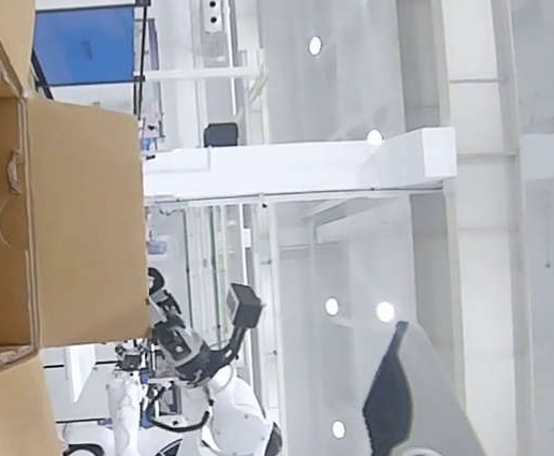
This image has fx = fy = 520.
I'd like to know the distance between the spot at <317, 311> and the spot at <5, 191>. Measure in feet.
Answer: Around 21.3 ft, point to point.
I'd like to know the distance between the spot at <201, 178> and the spot at <0, 268>. Measure in feet.
Answer: Around 16.5 ft, point to point.
I'd like to know the distance between the spot at <198, 402> and the spot at <458, 114>. Measure in feet.
Answer: Around 16.2 ft, point to point.
Which object lies further away from the lens, the spot at <317, 311> or the spot at <201, 178>?
Answer: The spot at <317, 311> lies farther out.
Figure out the depth difference between the spot at <458, 114> and the closer spot at <0, 268>
Measure in feet.
Answer: 15.7 ft behind.
Hey, which is nearer the camera, the spot at <476, 153> or the spot at <5, 191>?
Answer: The spot at <5, 191>, it seems.
From this vantage point, how far off is the spot at <198, 402>? Measure in feet.
Answer: Maybe 2.2 ft.
